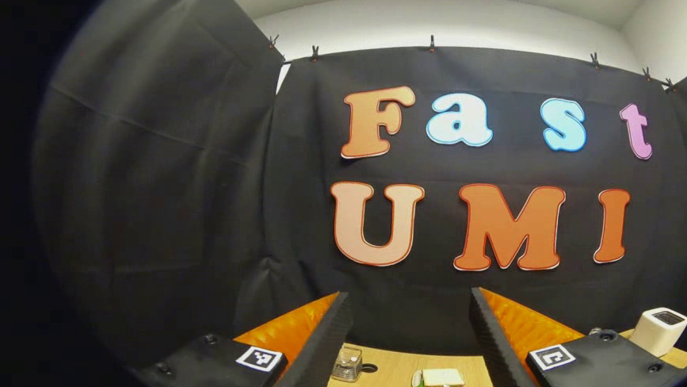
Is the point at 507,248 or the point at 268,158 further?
the point at 268,158

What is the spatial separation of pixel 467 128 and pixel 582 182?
1.440ft

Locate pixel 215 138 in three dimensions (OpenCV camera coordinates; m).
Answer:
(-0.408, -0.179, 0.698)

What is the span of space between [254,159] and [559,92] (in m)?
1.138

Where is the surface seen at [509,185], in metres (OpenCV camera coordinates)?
(0.479, -0.022, 0.625)

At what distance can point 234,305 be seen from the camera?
656 millimetres

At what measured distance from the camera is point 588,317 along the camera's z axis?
424mm

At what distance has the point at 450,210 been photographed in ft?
2.264

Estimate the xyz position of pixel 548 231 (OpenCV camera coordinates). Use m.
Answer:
(0.579, 0.140, 0.547)

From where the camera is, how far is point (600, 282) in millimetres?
435

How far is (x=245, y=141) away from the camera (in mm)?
822

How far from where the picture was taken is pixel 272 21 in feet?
7.862

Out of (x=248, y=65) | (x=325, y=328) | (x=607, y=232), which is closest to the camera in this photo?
(x=325, y=328)

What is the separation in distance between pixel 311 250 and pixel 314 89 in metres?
0.733

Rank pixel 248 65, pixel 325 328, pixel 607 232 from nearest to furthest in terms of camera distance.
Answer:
pixel 325 328 < pixel 607 232 < pixel 248 65

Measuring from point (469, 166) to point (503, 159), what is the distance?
0.113 meters

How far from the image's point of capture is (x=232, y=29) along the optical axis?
710mm

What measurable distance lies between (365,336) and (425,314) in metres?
0.247

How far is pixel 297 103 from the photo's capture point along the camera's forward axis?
987 millimetres

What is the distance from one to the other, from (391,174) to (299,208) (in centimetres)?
35.9

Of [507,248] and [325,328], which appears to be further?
[507,248]

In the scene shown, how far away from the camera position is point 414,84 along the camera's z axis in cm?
82.1
